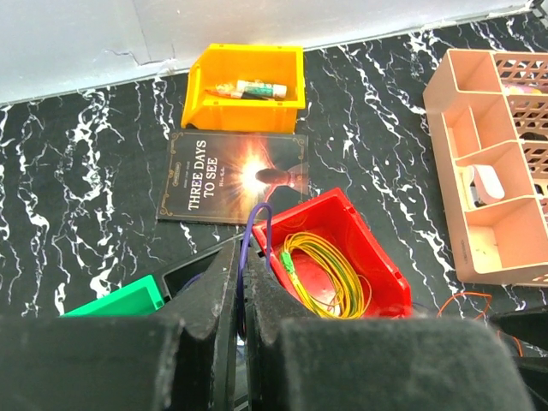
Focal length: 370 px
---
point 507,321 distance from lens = 0.38 m
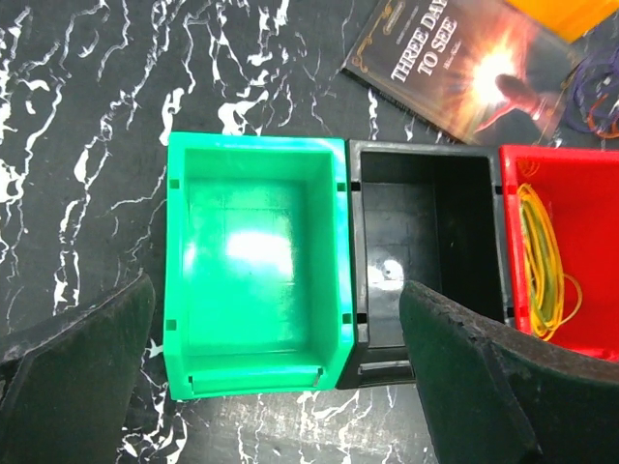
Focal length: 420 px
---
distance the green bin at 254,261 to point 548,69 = 0.35 m
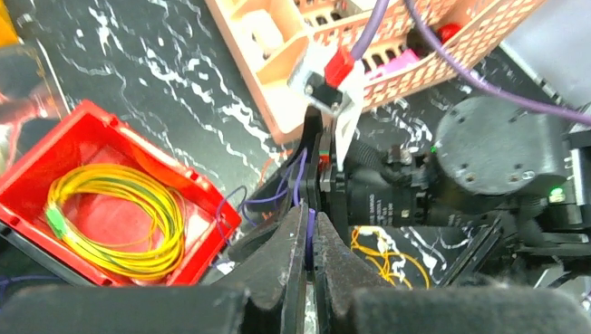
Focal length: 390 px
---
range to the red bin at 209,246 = 0.39 m
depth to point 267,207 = 0.37 m
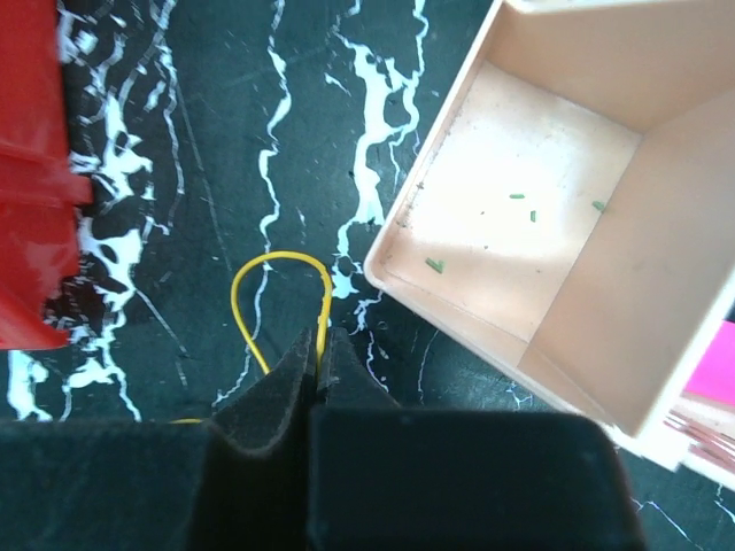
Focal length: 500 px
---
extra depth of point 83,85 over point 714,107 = 0.07 m
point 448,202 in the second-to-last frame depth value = 0.24 m
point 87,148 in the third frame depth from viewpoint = 0.40 m
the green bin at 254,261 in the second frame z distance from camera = 0.34 m
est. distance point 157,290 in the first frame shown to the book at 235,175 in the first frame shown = 0.21 m
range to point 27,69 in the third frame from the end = 0.33 m
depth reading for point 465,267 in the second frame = 0.35 m
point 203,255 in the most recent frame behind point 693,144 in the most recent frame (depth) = 0.06 m
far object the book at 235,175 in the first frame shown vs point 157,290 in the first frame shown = the book at 235,175 in the first frame shown
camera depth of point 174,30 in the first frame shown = 0.59 m
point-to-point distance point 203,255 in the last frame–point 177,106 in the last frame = 0.06 m
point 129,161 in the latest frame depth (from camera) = 0.19 m
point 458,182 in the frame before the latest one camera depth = 0.20 m
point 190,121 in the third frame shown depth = 0.46 m
